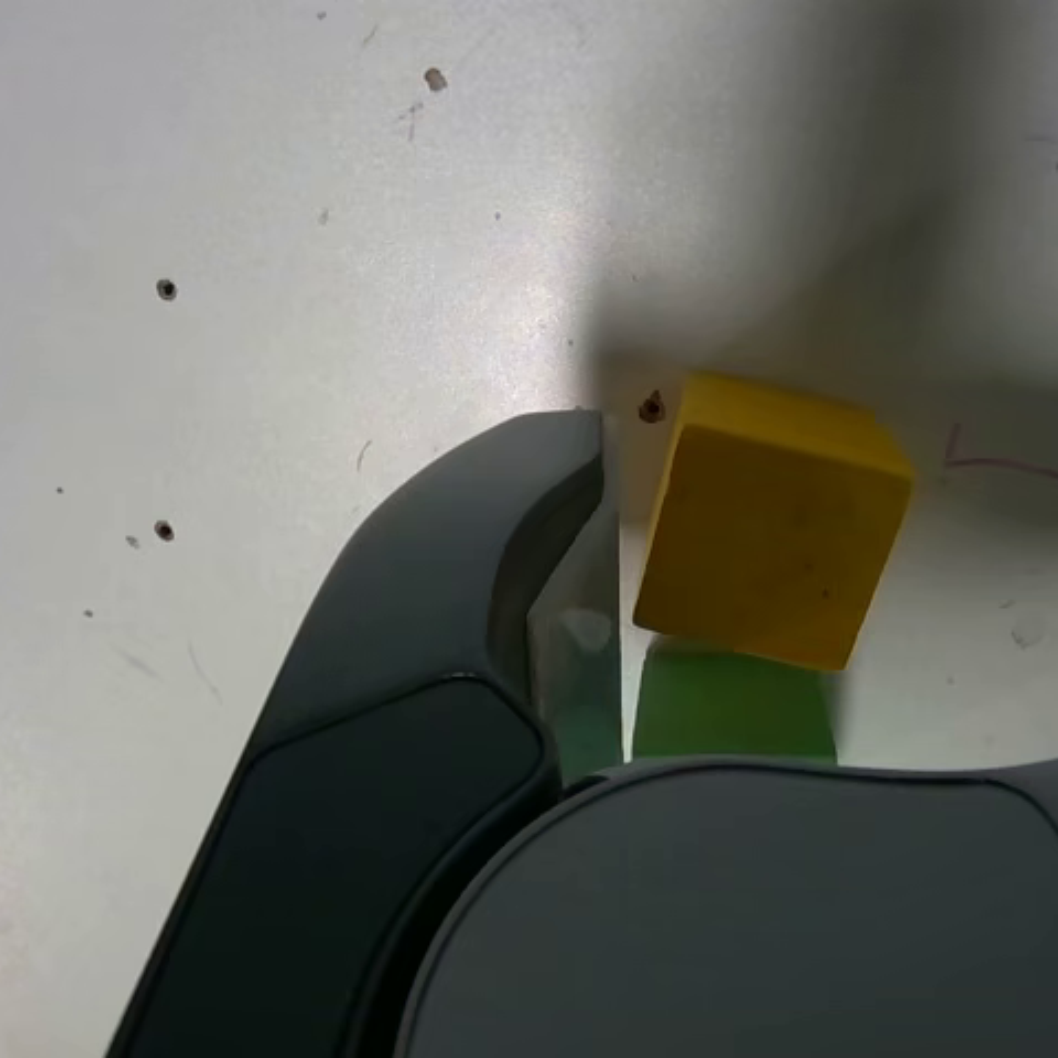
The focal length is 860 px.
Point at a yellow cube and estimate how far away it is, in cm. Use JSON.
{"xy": [785, 486], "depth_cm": 14.7}
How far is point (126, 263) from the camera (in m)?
0.186
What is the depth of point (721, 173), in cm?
16.4
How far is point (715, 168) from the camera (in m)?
0.164
